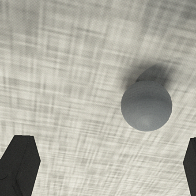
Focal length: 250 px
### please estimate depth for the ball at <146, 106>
I'd estimate 175 mm.

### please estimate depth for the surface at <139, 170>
I'd estimate 300 mm.

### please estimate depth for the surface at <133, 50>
I'd estimate 183 mm.

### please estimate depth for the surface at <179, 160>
I'd estimate 282 mm.

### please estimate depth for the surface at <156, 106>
I'd estimate 175 mm.

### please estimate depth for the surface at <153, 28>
I'd estimate 170 mm.

